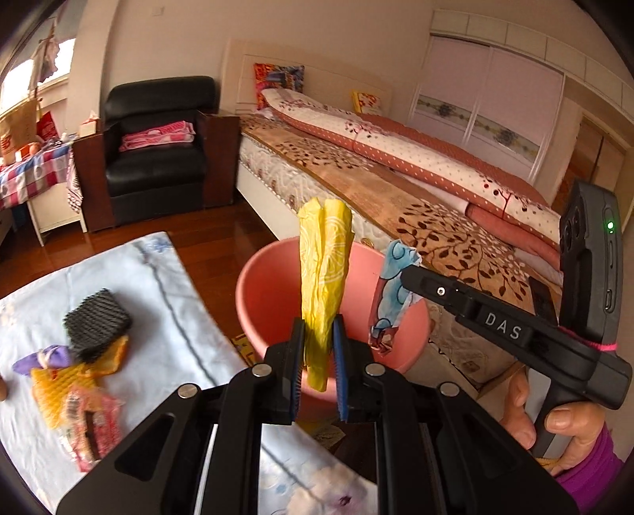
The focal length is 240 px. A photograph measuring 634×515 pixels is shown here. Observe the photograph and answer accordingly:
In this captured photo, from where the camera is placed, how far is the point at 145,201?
0.995 m

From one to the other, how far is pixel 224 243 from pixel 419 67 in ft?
9.897

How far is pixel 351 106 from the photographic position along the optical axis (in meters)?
1.956

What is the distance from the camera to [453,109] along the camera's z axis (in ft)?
6.817

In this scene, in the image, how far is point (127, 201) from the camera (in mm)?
927

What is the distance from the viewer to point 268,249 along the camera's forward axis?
0.988ft

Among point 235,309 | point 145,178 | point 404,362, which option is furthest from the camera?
point 145,178

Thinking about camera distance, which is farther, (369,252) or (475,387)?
(475,387)

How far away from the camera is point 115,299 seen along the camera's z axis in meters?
0.202

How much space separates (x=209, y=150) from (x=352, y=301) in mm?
1107

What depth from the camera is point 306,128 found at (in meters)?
1.081

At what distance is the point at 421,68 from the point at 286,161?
2774 millimetres

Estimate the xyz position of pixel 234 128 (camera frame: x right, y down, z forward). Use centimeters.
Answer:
(-42.6, -67.7, 106.4)

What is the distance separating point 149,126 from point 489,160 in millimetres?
3027

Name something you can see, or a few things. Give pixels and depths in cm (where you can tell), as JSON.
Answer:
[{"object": "bed", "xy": [416, 206], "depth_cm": 58.6}, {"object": "black armchair", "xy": [159, 155], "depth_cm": 95.8}, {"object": "purple wrapper", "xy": [44, 359]}, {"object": "pink bucket", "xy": [274, 285], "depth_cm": 32.8}, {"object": "pale blue cloth", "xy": [167, 301], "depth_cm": 23.4}, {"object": "crumpled yellow wrapper", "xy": [324, 277], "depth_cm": 11.9}]

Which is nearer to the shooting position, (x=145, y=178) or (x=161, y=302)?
(x=161, y=302)

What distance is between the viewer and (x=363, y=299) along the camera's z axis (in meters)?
0.380

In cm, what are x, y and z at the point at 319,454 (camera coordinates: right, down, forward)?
(0.1, 15.8, 15.4)
